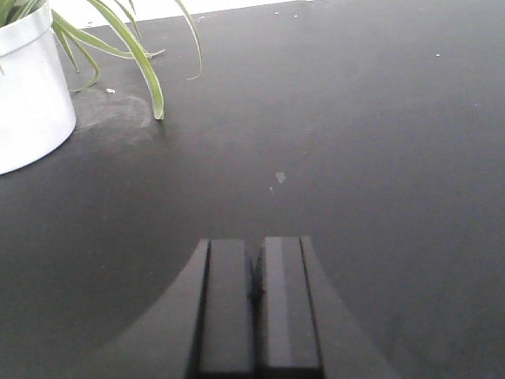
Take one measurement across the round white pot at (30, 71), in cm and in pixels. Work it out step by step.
True span ≈ 13.9 cm
Opposite edges: (30, 14), (30, 162)
Span in pixels = 162 - 14 = 148 px
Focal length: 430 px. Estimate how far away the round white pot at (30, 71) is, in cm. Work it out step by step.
Depth = focal length · true span / span in pixels = 430 · 13.9 / 148 = 40.4 cm
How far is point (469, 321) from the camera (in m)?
0.234
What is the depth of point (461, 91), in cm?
42.5
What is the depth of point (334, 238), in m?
0.294
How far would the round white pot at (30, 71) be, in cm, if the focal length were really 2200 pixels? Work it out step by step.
Depth = focal length · true span / span in pixels = 2200 · 13.9 / 148 = 206.6 cm
